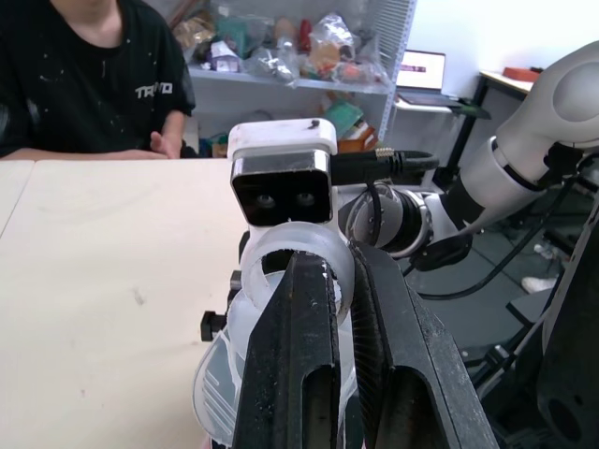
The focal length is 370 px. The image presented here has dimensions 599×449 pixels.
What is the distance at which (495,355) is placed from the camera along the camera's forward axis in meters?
0.554

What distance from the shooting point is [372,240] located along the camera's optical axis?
0.286 metres

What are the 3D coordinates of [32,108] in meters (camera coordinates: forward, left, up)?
(0.756, 0.554, 0.249)

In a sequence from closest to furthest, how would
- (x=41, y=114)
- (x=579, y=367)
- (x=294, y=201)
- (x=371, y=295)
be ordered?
(x=371, y=295) → (x=294, y=201) → (x=579, y=367) → (x=41, y=114)

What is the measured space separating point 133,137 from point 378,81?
3.251 feet

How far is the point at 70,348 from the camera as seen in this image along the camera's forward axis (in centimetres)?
30.4

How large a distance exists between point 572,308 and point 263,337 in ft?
0.885

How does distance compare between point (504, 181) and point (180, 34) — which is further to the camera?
point (180, 34)

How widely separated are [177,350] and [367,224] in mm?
195

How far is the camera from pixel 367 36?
1485 mm

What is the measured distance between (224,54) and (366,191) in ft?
4.049

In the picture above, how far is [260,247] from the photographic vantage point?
10.3 centimetres

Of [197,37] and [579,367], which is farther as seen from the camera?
[197,37]

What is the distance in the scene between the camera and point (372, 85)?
144.3cm

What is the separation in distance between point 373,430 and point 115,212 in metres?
0.486

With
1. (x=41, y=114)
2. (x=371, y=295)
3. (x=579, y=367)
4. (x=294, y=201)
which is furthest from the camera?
(x=41, y=114)

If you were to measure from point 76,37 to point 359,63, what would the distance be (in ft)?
3.313

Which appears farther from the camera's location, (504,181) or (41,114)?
(41,114)

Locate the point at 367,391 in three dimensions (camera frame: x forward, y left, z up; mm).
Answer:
(68, -13, -30)

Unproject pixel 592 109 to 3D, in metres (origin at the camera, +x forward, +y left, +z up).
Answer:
(0.222, -0.181, 0.073)

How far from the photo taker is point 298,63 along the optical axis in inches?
54.17

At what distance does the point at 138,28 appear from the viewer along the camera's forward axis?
0.816 m

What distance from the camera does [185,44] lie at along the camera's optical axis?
4.209ft
